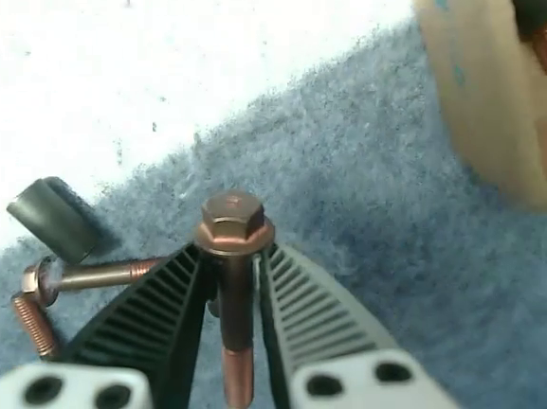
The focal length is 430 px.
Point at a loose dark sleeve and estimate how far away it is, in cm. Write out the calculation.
Location: (54, 217)
Edge pixels: (45, 243), (85, 202)
Size in pixels = sqrt((85 - 45)**2 + (243 - 202)**2) = 57 px
Real size ~ 2.2 cm
Distance = focal length * real size / size in pixels = 430 * 2.2 / 57 = 16.6 cm
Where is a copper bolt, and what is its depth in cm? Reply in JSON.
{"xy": [235, 281], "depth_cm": 11.2}
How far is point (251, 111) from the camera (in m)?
0.159
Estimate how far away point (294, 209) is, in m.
0.173
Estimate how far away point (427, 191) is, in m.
0.168
